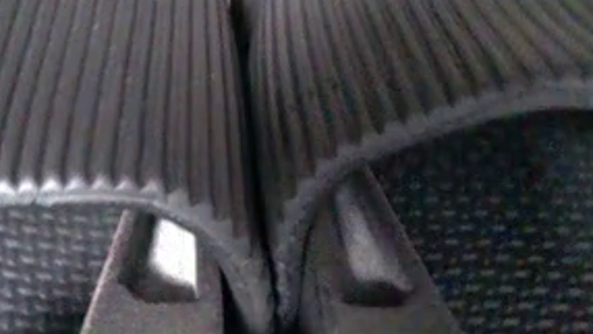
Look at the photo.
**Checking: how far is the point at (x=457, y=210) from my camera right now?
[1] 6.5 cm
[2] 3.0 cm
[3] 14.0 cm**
3

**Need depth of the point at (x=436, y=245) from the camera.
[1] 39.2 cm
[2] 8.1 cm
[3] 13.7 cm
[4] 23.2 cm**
3

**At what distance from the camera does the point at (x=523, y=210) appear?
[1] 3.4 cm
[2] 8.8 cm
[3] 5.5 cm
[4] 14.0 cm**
4

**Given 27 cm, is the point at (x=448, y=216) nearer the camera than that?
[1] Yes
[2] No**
1

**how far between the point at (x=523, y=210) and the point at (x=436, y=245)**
1.9 cm

